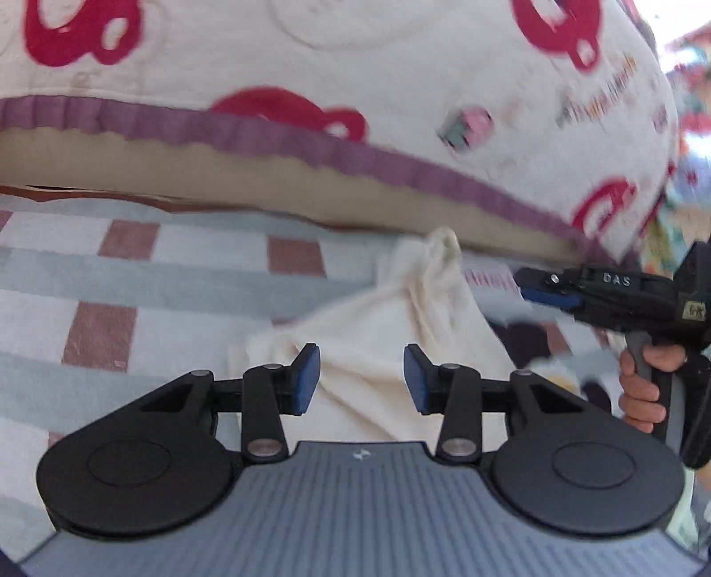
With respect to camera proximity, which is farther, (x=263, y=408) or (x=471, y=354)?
(x=471, y=354)

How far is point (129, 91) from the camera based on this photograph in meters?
0.270

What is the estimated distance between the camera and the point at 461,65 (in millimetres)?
341

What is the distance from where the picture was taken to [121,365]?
0.668ft

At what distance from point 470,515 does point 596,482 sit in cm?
2.6

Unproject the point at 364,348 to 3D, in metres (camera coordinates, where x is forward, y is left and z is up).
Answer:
(0.282, -0.005, -0.065)

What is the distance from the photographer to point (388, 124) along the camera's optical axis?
1.270 feet

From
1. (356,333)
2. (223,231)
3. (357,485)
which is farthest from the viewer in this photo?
(223,231)

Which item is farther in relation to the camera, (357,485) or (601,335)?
(601,335)

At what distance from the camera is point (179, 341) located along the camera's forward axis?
24.1 cm

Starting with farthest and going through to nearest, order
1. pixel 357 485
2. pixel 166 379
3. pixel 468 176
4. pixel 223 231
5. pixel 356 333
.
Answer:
pixel 468 176, pixel 223 231, pixel 356 333, pixel 166 379, pixel 357 485

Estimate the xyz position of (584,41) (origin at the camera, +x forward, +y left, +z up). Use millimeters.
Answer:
(320, -351, 363)

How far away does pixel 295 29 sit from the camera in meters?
0.280

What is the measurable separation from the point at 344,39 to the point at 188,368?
36.4cm

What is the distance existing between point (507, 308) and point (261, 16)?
486 millimetres

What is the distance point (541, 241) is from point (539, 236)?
20mm

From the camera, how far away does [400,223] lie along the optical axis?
51.5 cm

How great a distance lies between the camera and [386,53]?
319 millimetres

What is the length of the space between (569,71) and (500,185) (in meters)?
0.234

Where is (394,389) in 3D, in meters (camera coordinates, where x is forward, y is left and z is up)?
(0.268, -0.031, -0.099)

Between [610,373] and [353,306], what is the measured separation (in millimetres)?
469

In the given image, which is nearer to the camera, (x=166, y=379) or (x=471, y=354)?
(x=166, y=379)

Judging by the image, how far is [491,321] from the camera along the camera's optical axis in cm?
40.1
